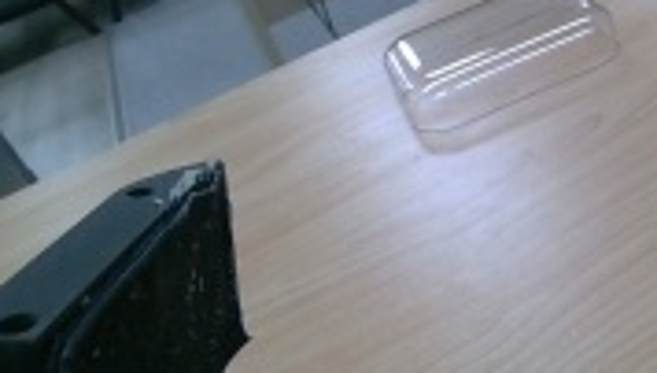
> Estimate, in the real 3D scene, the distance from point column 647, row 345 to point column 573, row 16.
I get 25.6 centimetres.
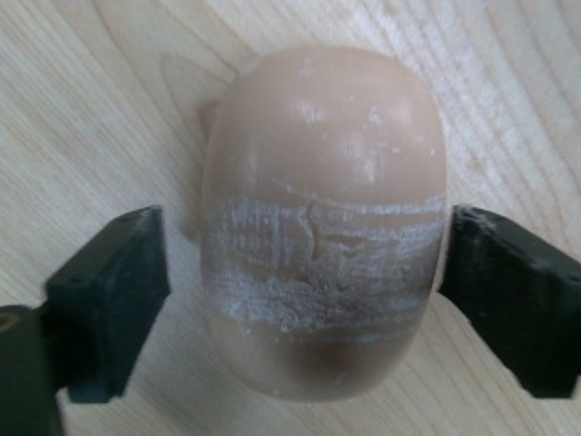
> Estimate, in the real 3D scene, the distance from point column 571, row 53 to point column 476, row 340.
I get 8.4 centimetres.
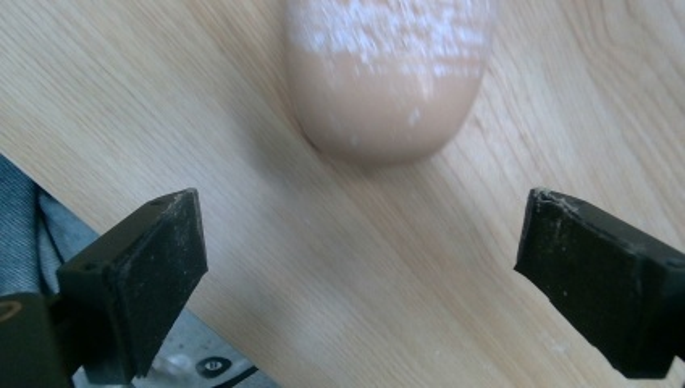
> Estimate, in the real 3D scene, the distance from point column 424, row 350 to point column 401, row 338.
I get 1.2 centimetres.
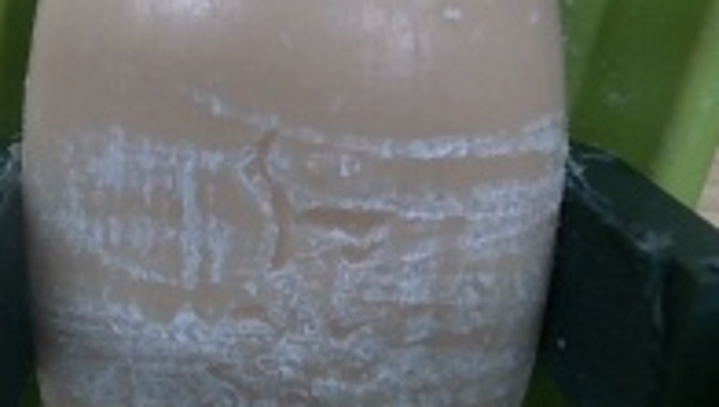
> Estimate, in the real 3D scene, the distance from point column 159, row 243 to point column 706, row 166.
I get 6.9 centimetres.
